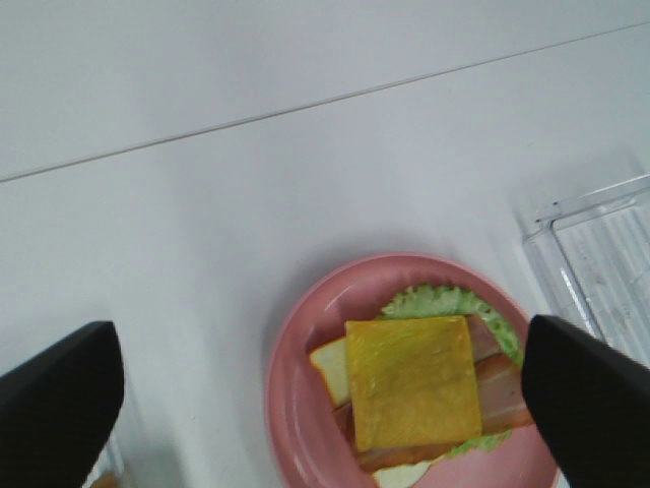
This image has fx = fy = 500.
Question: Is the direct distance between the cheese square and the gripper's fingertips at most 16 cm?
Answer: No.

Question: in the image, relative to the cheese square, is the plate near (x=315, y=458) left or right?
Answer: Left.

